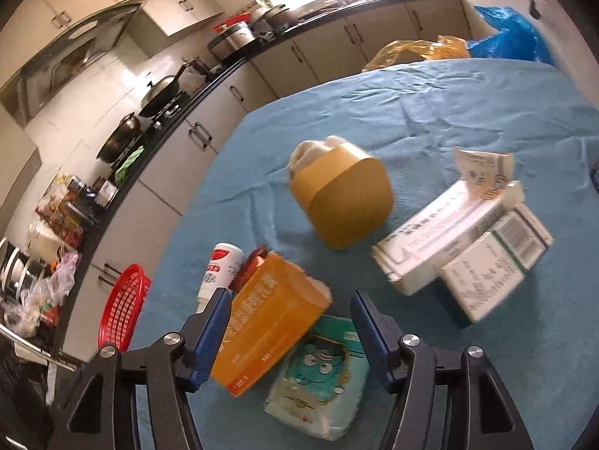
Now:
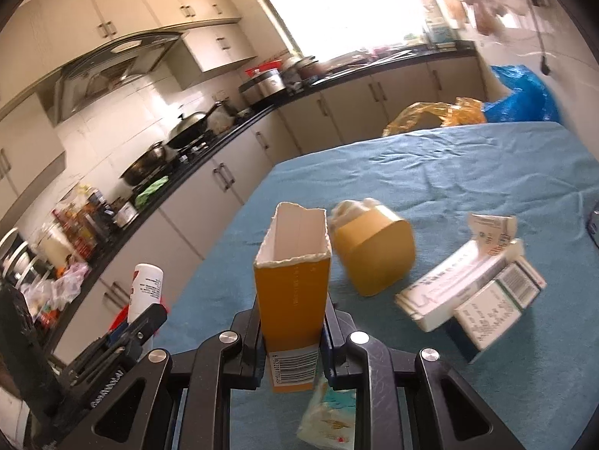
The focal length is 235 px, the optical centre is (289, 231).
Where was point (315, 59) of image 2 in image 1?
[286, 7]
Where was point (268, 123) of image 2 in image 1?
[241, 76]
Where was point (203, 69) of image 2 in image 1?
[168, 34]
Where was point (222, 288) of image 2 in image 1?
[195, 253]
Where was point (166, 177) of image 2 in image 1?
[142, 147]
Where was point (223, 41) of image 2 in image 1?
[186, 3]
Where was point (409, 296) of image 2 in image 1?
[387, 249]
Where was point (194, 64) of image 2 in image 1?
[158, 31]
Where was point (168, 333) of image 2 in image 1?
[151, 307]
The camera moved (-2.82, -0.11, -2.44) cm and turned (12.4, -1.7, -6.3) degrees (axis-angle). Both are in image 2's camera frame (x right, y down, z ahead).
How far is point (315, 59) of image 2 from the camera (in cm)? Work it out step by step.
Same point in image 1: (286, 7)
Lens distortion: too large to triangulate
Depth by eye ≈ 147.4 cm
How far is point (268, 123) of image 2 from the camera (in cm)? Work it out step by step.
Same point in image 1: (241, 76)
Lens distortion: too large to triangulate
Depth by eye ≈ 146.7 cm
